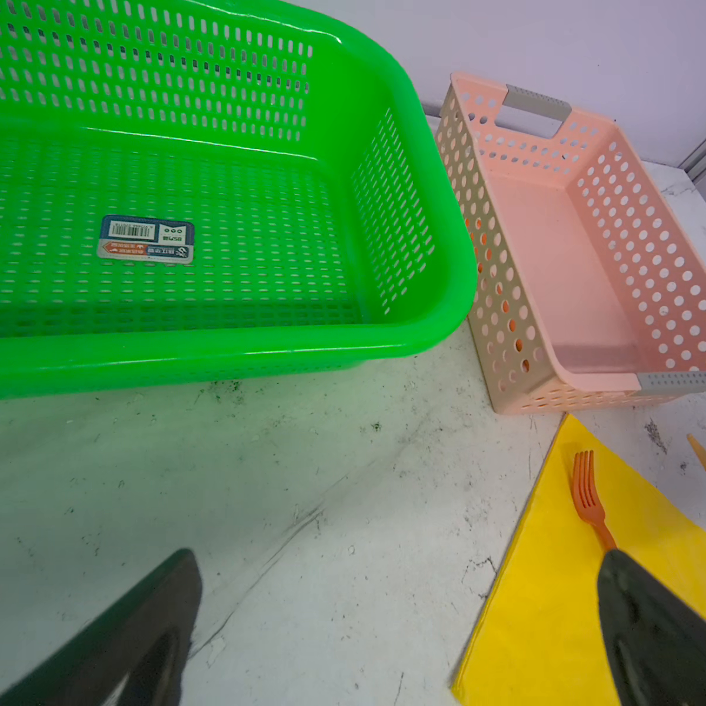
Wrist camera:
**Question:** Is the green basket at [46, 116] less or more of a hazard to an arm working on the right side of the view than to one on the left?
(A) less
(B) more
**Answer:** (A)

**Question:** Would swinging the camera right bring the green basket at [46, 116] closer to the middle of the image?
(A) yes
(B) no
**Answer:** (B)

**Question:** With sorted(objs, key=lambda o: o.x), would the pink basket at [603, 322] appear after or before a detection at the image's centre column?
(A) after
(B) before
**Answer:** (A)

